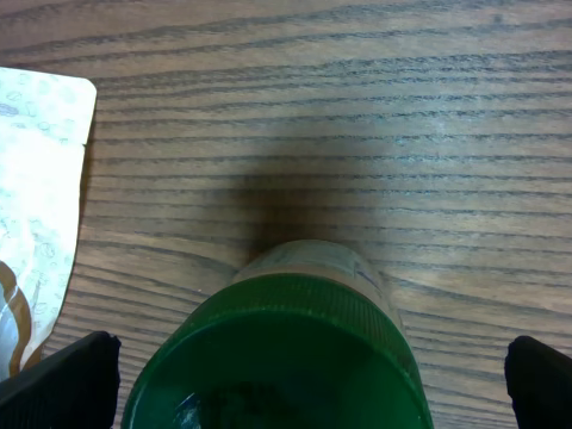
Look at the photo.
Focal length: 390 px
gap between jaw tips and the smooth green plastic lid at column 286, row 356? No need to be exact. Say it as you would aloud.
Answer: two centimetres
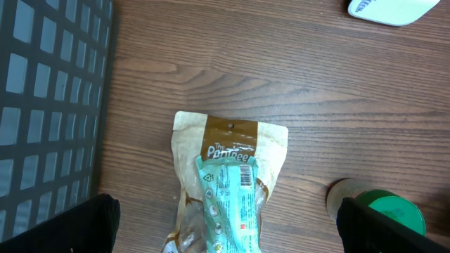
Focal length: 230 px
gap between jaw tips and the teal packet at column 227, row 174? No need to be exact. Say it as you would aloud.
Answer: seventeen centimetres
